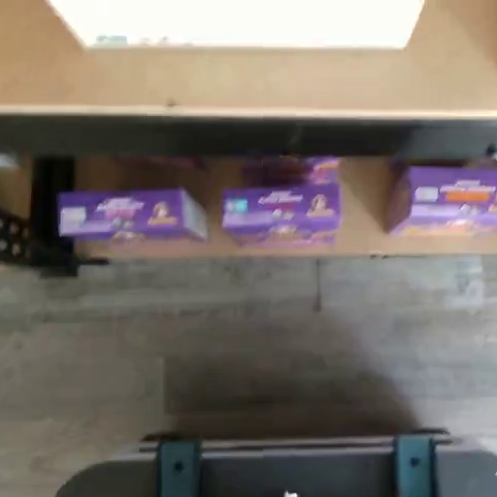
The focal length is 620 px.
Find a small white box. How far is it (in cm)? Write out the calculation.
Location: (103, 23)
Edge pixels: (66, 24), (415, 24)
Size in the image = 415 - 66 = 349 px
True size ≈ 14.4 cm
Depth = focal length * true size / size in the image = 620 * 14.4 / 349 = 25.6 cm
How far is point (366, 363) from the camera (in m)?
1.009
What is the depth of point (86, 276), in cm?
100.3
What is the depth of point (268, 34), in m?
0.269
